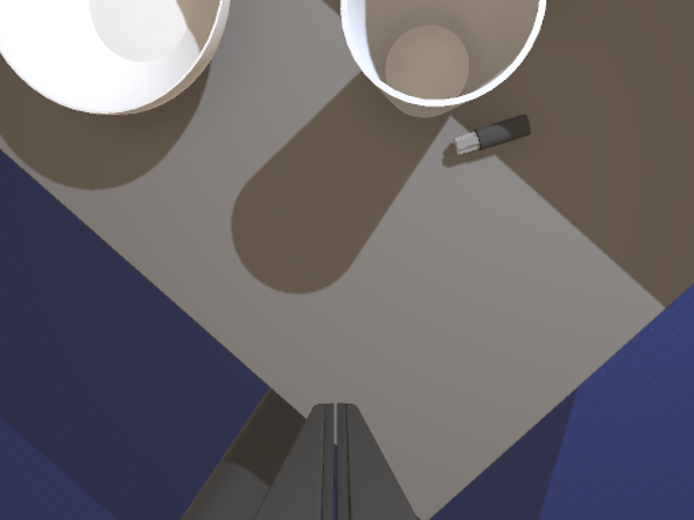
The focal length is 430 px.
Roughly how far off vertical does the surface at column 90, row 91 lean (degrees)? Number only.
47

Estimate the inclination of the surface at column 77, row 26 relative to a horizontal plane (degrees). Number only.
24

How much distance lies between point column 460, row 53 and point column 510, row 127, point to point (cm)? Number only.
6.2

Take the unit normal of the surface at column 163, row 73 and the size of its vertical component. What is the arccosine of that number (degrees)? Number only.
27

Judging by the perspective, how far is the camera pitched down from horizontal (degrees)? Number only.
79

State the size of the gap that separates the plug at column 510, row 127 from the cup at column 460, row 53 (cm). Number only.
1.8

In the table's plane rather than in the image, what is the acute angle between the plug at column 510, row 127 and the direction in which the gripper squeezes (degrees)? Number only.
17

